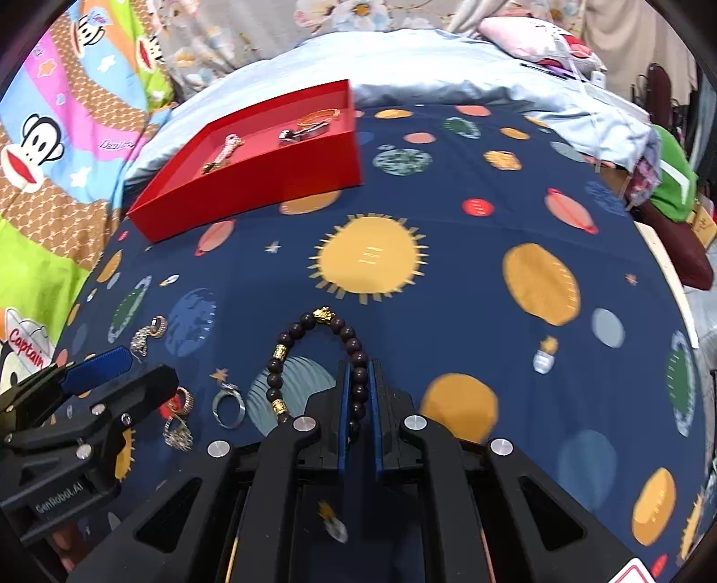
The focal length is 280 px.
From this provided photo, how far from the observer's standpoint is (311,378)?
133 mm

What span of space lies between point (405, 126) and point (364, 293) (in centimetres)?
23.4

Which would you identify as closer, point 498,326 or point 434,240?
point 498,326

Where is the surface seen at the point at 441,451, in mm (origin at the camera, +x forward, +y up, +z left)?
(62, -38, -21)

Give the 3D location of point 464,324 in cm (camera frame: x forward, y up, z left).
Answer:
(13.3, -1.2, -5.3)

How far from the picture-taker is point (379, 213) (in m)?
0.188

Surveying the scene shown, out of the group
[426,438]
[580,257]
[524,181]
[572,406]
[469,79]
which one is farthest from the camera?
[469,79]

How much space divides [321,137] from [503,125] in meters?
0.244

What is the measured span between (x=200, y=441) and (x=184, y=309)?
9.9 centimetres

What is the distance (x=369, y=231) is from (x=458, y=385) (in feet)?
0.366

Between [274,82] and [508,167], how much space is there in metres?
0.548

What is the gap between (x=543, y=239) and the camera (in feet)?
0.504

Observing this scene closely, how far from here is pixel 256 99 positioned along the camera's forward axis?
1.252 ft

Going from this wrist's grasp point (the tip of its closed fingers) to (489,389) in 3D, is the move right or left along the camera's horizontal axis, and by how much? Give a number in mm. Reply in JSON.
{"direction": "right", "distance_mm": 58}

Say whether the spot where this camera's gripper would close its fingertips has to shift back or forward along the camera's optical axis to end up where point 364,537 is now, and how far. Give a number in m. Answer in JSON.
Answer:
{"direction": "back", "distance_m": 0.042}

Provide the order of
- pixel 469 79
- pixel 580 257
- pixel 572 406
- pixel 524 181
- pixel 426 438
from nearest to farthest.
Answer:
pixel 426 438 → pixel 572 406 → pixel 580 257 → pixel 524 181 → pixel 469 79

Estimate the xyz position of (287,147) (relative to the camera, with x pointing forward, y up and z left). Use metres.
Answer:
(0.174, 0.112, 0.053)

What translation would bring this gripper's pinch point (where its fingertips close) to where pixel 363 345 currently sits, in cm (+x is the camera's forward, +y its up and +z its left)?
(0.8, 1.5, 0.0)

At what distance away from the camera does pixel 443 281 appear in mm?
149

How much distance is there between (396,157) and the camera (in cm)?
23.0

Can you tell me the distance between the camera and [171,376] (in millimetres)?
109

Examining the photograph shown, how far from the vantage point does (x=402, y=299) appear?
148mm

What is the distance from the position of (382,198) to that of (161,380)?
0.184 m

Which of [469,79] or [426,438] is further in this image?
[469,79]

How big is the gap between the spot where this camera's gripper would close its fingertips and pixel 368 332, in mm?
24

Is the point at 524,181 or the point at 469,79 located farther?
the point at 469,79

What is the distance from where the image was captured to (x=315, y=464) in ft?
0.205
